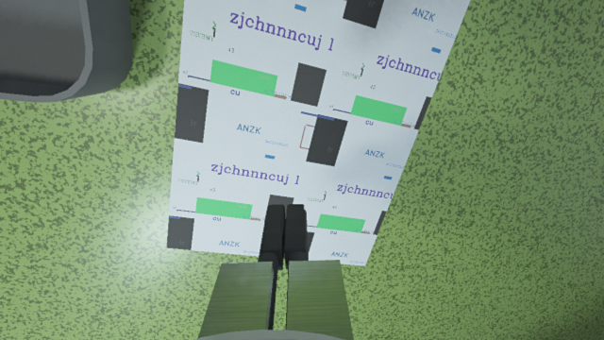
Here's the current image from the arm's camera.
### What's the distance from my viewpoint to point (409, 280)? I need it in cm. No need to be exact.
about 32 cm

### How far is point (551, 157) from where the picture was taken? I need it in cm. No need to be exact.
about 28 cm

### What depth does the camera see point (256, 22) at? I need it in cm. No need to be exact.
about 19 cm

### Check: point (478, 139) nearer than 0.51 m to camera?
yes

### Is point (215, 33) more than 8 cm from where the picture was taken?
yes

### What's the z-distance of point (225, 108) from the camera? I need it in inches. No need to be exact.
about 8 in

